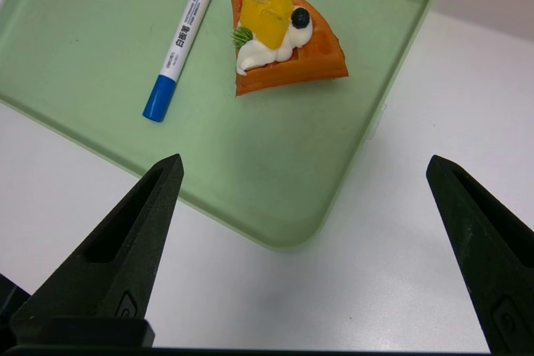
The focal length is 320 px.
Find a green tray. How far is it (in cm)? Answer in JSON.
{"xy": [69, 56], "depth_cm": 31.0}
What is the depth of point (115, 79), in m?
0.297
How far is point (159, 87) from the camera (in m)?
0.271
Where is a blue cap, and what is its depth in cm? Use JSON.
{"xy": [162, 92], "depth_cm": 27.2}
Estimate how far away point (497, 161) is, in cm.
23.2
